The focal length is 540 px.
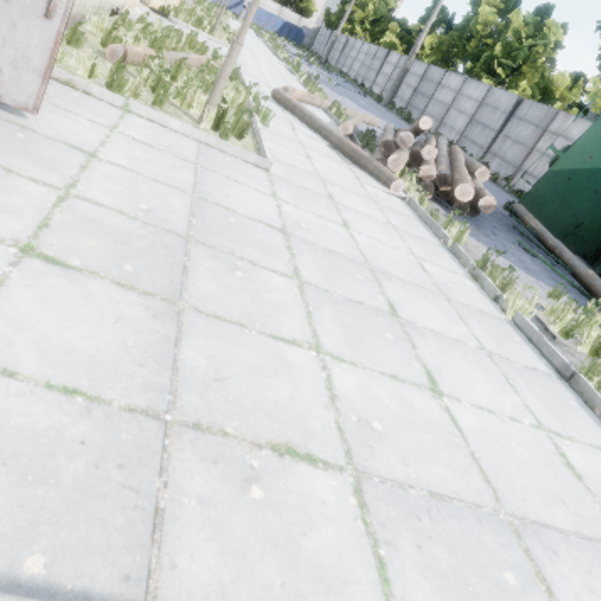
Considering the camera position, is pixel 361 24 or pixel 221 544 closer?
pixel 221 544

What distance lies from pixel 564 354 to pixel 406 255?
2.08m

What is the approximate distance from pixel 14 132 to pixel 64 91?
1892mm

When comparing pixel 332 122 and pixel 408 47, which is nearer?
pixel 332 122

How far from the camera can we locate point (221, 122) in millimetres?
7528

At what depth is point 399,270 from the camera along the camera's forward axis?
245 inches

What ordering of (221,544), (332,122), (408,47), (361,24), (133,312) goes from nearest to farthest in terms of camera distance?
(221,544), (133,312), (332,122), (408,47), (361,24)

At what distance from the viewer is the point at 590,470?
4.32 meters

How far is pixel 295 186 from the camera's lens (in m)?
7.21

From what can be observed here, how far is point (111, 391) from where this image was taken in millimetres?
2586

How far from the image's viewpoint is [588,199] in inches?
523

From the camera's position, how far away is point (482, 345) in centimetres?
543

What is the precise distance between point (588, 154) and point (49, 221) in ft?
43.2

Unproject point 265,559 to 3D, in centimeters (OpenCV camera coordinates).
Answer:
(-15, 99, 229)

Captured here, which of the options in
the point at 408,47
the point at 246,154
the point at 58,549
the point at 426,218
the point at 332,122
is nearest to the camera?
the point at 58,549

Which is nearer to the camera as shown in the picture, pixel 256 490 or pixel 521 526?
pixel 256 490

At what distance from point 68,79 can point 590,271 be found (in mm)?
9185

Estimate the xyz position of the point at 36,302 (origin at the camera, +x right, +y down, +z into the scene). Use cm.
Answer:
(-140, -1, 281)

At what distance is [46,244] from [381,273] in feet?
11.6

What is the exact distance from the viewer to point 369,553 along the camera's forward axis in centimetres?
259

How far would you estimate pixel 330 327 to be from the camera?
421 centimetres

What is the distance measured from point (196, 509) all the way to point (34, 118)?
13.7 feet

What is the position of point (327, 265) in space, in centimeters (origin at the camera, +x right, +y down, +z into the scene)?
(25, -38, 528)
